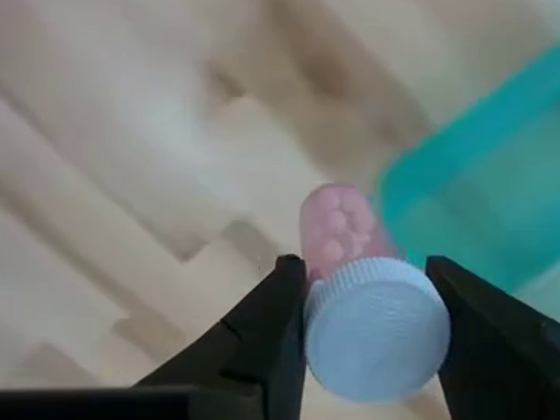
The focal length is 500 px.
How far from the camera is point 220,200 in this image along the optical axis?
10.57 inches

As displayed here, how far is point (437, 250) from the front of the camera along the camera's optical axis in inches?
10.77

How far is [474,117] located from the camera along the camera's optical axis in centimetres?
24.8

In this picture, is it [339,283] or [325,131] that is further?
[325,131]

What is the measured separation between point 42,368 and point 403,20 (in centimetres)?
27.4

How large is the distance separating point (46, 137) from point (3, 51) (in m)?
0.04

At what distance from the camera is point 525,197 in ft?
0.86

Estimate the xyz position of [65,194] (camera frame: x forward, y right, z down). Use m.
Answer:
(0.269, -0.109, -0.008)

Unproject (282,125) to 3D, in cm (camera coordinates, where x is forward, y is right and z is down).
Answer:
(25.5, 0.2, -4.3)

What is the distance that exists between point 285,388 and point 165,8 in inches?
8.32

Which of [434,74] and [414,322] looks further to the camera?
[434,74]

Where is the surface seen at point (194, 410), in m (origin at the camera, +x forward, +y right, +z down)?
(0.040, -0.006, 0.015)

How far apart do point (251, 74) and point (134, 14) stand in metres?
0.06

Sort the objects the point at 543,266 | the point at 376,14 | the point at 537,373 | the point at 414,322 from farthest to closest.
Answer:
the point at 543,266 → the point at 376,14 → the point at 414,322 → the point at 537,373

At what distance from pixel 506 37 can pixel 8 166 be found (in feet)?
0.85

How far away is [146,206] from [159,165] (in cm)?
2.4

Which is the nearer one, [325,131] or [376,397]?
[376,397]

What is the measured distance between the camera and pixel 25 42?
246mm

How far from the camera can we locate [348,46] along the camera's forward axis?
242 mm

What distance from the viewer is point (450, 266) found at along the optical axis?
0.10m

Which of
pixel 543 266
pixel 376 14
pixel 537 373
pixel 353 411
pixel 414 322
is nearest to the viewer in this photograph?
pixel 537 373

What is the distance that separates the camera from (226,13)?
23.9 cm

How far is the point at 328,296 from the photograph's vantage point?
8.7 centimetres
